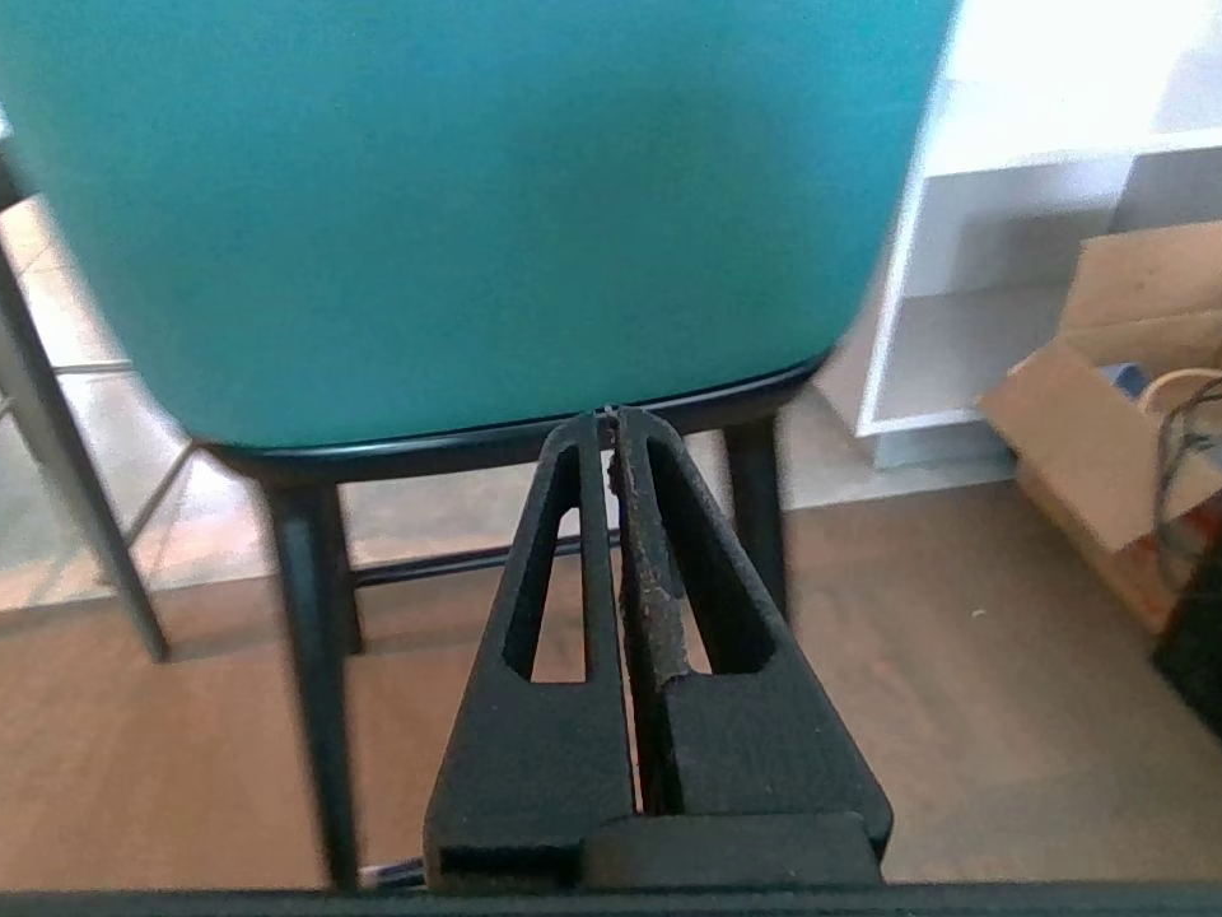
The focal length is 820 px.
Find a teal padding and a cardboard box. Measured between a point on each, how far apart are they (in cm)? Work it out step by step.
Teal padding: pixel (444, 214), depth ≈ 28.4 cm
Cardboard box: pixel (1157, 303), depth ≈ 98.9 cm
Gap across the image ≈ 79.8 cm
Depth gap = 98.9 − 28.4 = 70.5 cm
Distance = √(gap across the image² + depth gap²) = √(79.8² + 70.5²) = 106.5 cm
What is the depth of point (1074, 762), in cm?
78.8
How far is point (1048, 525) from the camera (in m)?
1.052
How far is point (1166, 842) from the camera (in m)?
0.715
